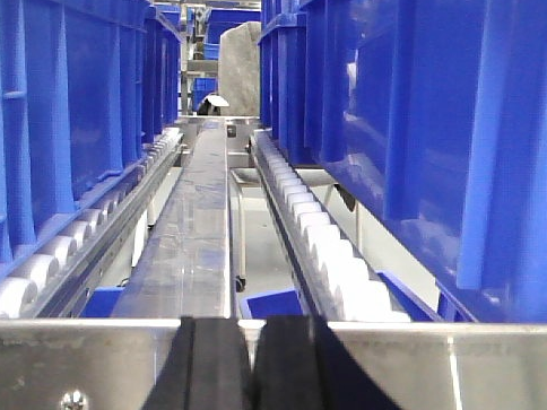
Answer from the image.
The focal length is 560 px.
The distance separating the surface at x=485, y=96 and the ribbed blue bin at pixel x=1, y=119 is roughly 20.2 cm.
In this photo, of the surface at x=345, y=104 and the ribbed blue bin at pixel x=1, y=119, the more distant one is the surface at x=345, y=104.
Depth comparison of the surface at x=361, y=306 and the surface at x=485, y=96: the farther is the surface at x=361, y=306.
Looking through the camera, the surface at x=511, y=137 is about 20.7 cm away.
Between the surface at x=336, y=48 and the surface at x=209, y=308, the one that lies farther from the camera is the surface at x=336, y=48.
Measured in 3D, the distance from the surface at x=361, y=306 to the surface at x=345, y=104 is 24.4 cm.
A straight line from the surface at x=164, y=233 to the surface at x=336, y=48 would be 25.4 cm long.
